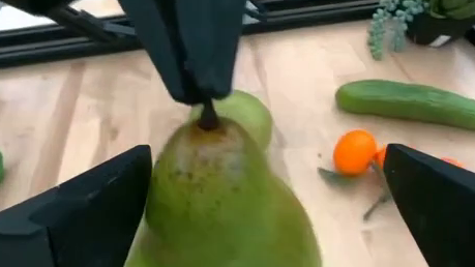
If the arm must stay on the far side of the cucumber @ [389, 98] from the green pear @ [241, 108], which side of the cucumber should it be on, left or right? right
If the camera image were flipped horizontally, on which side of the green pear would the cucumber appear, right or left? left
